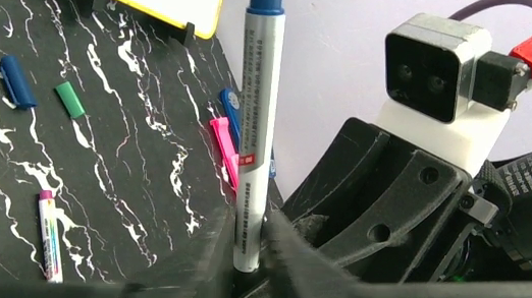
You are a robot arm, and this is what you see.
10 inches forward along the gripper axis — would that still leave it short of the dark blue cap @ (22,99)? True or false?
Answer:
False.
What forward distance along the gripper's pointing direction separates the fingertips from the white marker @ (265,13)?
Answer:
0.5 inches.
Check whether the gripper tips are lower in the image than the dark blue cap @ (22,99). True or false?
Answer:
True.
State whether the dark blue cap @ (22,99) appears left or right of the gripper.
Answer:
Left.
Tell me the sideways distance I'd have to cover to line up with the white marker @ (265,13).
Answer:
Right by 0.2 inches.
